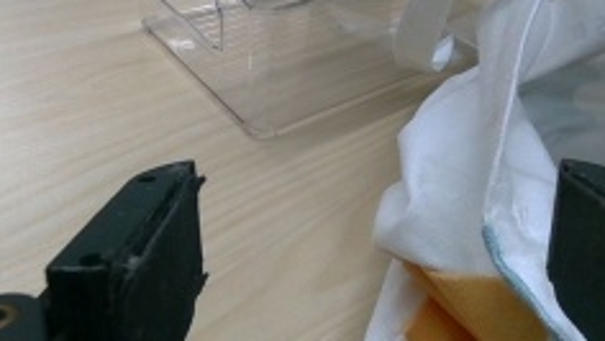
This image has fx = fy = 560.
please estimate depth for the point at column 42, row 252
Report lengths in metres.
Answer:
0.242
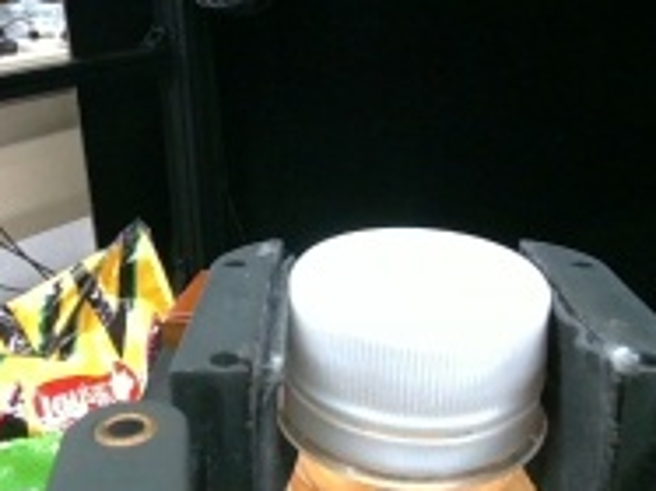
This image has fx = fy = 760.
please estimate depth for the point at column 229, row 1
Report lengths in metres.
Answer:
1.305
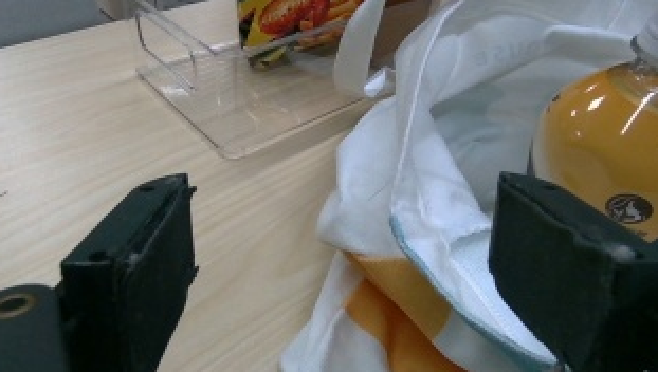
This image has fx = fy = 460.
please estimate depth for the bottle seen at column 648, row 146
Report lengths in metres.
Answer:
0.134
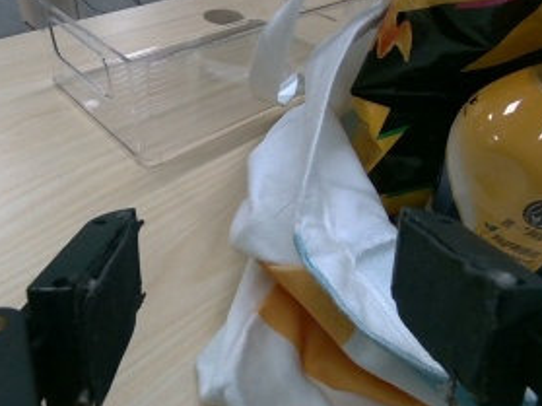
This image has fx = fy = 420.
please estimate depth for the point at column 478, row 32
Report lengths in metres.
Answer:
0.148
